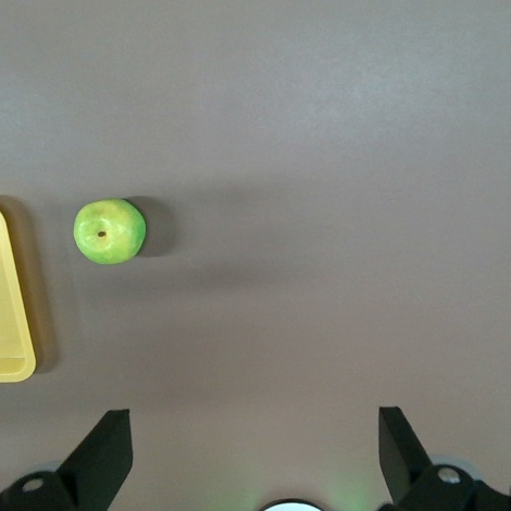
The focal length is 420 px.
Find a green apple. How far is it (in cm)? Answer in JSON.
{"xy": [110, 225], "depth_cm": 48.9}
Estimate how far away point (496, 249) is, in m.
0.560
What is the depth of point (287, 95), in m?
0.508
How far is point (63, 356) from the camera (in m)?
0.615
